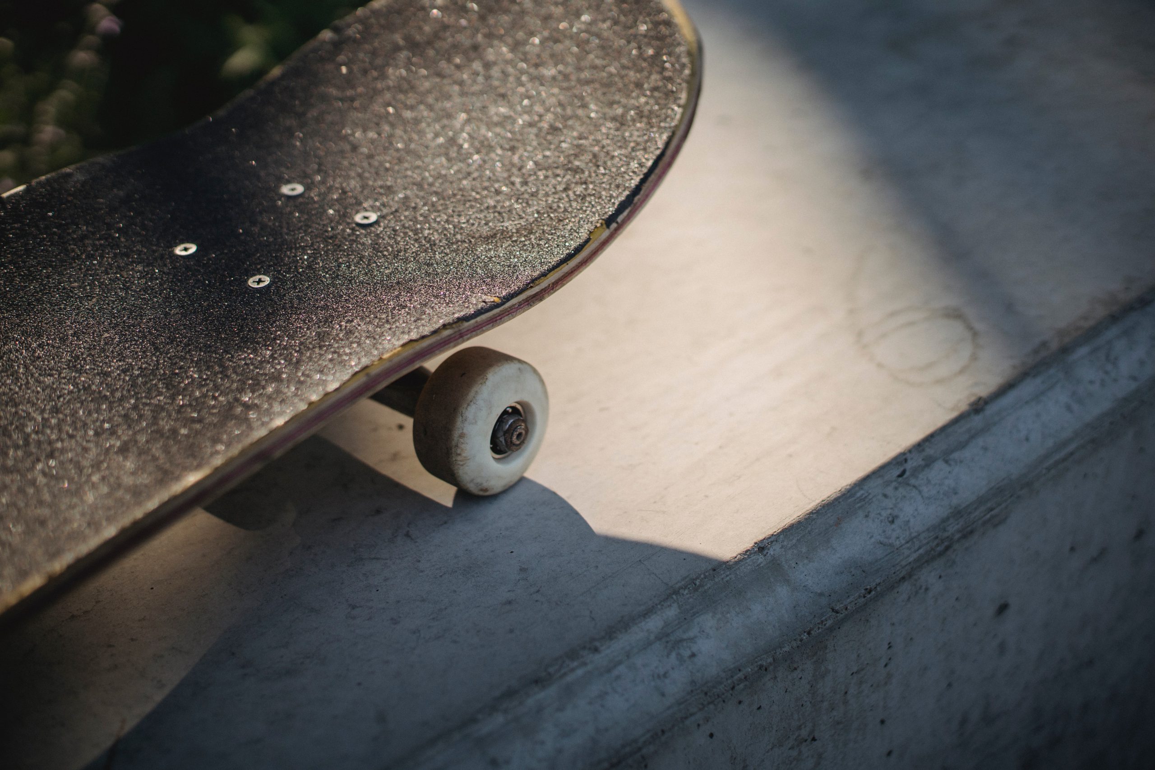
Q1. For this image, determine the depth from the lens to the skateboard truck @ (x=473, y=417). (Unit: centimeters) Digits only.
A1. 35.1

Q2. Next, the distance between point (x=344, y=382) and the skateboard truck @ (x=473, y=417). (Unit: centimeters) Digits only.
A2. 5.6

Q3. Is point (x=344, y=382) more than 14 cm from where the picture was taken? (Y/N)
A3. Y

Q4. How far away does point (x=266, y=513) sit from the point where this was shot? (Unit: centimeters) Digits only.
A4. 38.5

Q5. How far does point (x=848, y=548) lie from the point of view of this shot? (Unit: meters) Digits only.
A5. 0.366

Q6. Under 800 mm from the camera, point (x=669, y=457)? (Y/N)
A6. Y

